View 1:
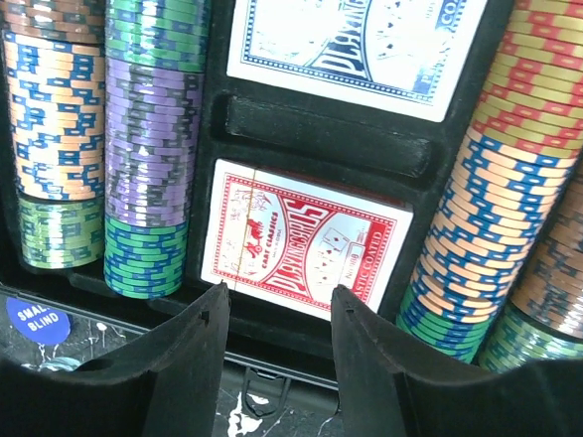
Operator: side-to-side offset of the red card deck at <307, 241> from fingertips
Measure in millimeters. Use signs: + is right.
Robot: +13
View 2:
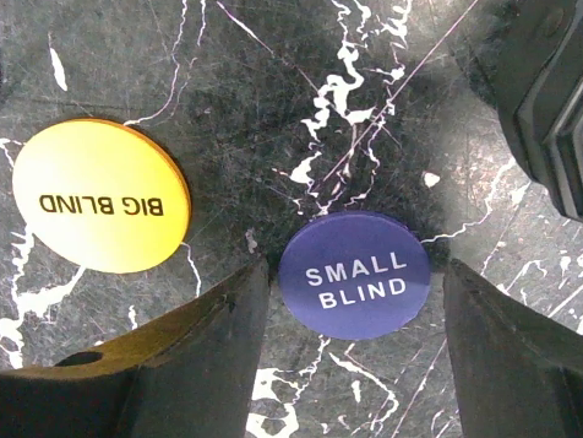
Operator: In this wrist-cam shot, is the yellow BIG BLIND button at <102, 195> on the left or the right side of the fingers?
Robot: left
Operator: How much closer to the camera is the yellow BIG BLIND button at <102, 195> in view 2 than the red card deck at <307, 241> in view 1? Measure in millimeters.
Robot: 51
